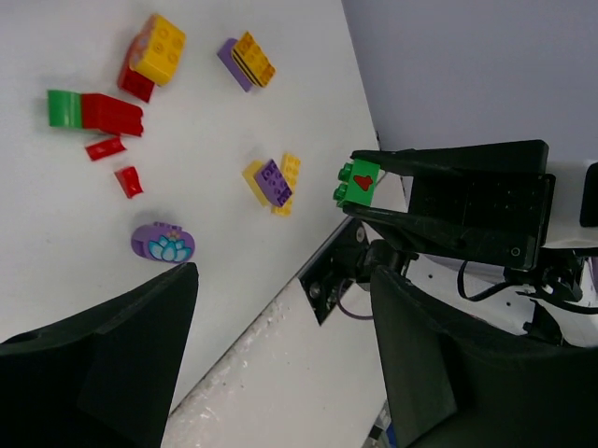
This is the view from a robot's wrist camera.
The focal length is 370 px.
The purple brick at (271, 181), when compared with the green brick at (63, 103) in the photo, sits on the right.
Toward the purple brick at (271, 181), the green brick at (63, 103) must move in the image in this vertical direction: down.
In terms of distance from the viewer, the green brick at (63, 103) is, compared with the purple brick at (271, 181), closer.
